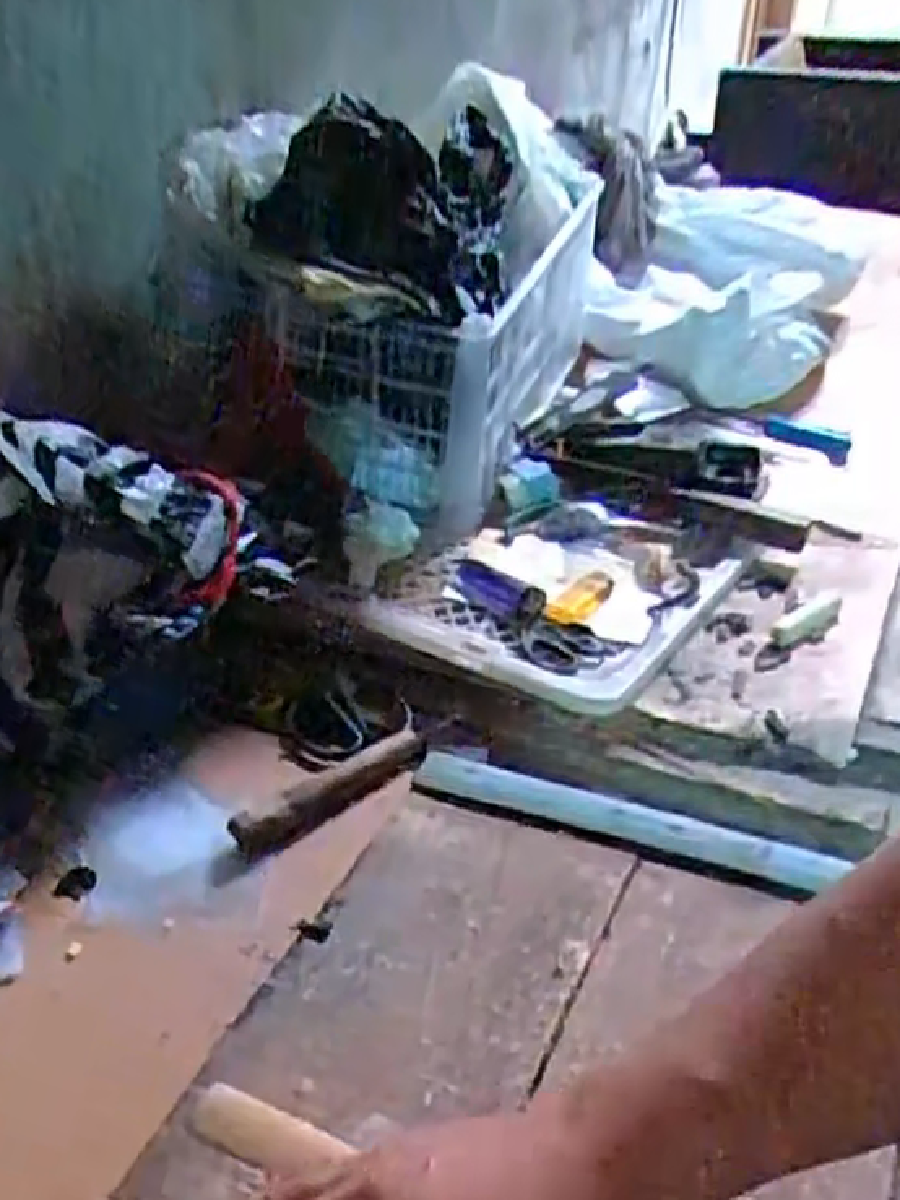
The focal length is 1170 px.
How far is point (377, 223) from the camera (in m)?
0.851
